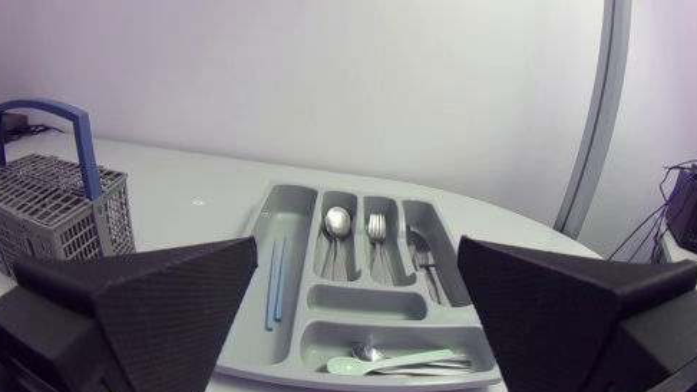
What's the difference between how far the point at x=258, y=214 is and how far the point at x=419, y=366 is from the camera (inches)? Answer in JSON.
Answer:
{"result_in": 6.0}
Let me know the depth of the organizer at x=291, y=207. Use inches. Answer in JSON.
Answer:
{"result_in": 21.8}
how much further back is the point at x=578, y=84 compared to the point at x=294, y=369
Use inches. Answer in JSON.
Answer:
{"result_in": 18.8}
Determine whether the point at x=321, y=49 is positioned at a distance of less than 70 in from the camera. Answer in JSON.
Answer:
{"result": true}
